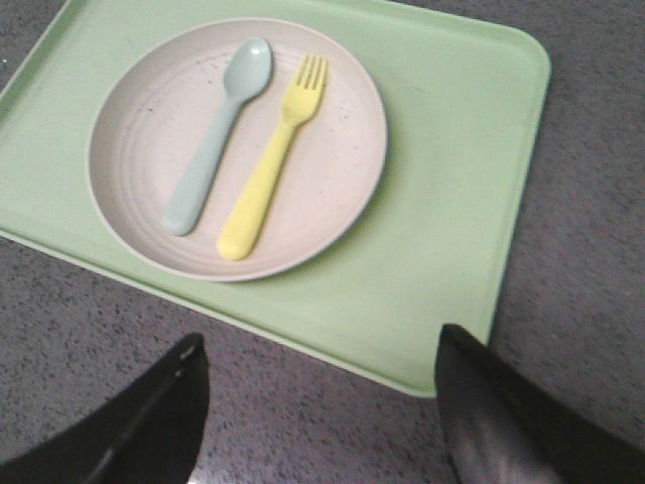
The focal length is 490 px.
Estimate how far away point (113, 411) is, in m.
0.080
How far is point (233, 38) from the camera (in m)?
0.376
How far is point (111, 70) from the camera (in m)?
0.389
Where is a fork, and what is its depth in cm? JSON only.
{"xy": [243, 226], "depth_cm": 31.6}
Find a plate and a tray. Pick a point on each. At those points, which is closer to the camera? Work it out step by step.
Plate: at (153, 118), depth ≈ 36.3 cm
Tray: at (417, 266), depth ≈ 30.6 cm
Compare the depths: 30.6 < 36.3
Closer to the camera: tray
